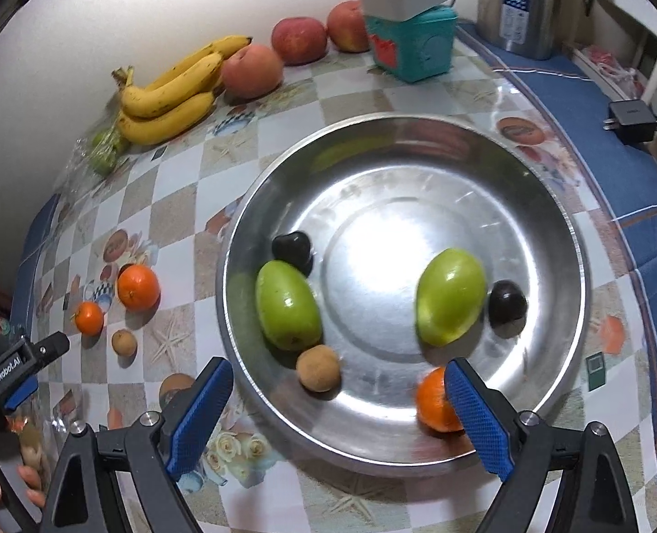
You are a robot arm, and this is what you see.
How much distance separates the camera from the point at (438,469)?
From the viewpoint of this photo, the point at (438,469) is 103 millimetres away.
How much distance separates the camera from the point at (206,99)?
From the viewpoint of this photo, the point at (206,99) is 278 millimetres away.
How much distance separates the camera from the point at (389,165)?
From the viewpoint of this photo, the point at (389,165) is 204 millimetres away.
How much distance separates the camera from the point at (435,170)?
From the viewpoint of this photo, the point at (435,170) is 194 millimetres away.
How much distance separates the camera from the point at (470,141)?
From the viewpoint of this photo, the point at (470,141) is 172 millimetres away.
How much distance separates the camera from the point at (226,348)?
From the viewpoint of this photo, the point at (226,348) is 151 millimetres away.
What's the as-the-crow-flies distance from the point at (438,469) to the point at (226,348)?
The distance of the point at (438,469) from the point at (226,348) is about 134 millimetres.
